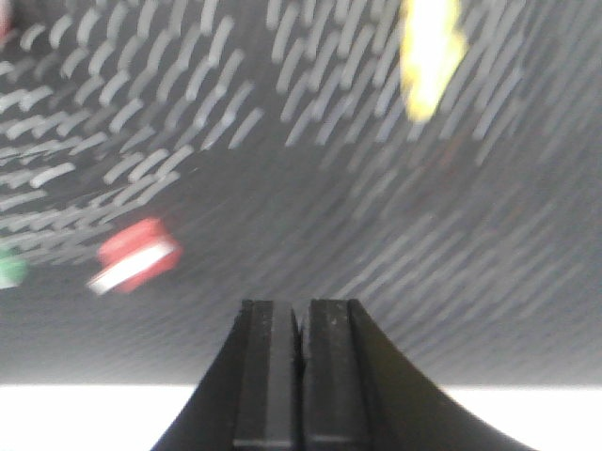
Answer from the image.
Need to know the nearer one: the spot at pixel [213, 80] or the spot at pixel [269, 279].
The spot at pixel [213, 80], by the look of it.
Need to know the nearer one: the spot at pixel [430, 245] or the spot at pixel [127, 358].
The spot at pixel [430, 245], by the look of it.
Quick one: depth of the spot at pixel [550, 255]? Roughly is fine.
About 11 inches.
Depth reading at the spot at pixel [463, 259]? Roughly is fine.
11 inches from the camera.
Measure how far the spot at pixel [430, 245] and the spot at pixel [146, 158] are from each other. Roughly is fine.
It comes to 7 inches.
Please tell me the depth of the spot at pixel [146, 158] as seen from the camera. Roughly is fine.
Maybe 10 inches.
